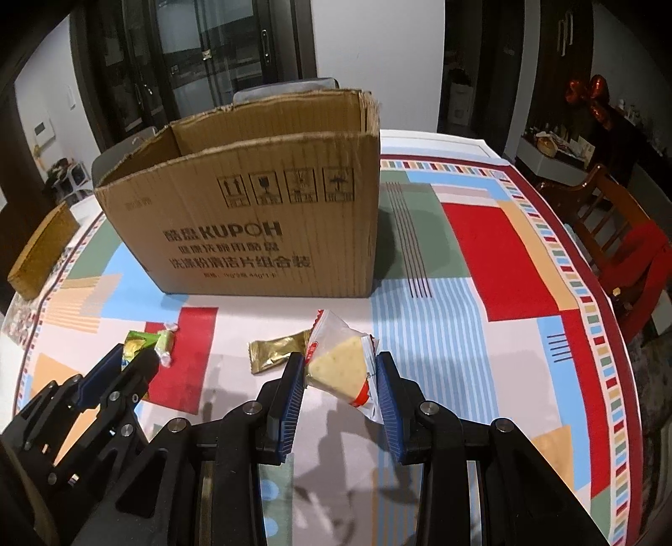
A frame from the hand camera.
**Question:** Is the surface at (202,332) at less than 0.3 metres from the camera? Reply YES or NO.
**Answer:** YES

**Question:** How far off is the surface at (400,104) from the patterned tablecloth located at (483,294) in meters?
**Answer:** Approximately 1.199 metres

**Question:** What is the distance between the surface at (202,332) and the surface at (276,488), measured point to point in meters?
**Answer:** Approximately 0.154 metres

**Question:** what is distance of the patterned tablecloth located at (483,294) to the camera
(in meters)
**Answer:** Approximately 0.228 metres

**Question:** Looking at this photo, what's the depth of the surface at (418,339) in meters?
**Answer:** Approximately 0.206 metres

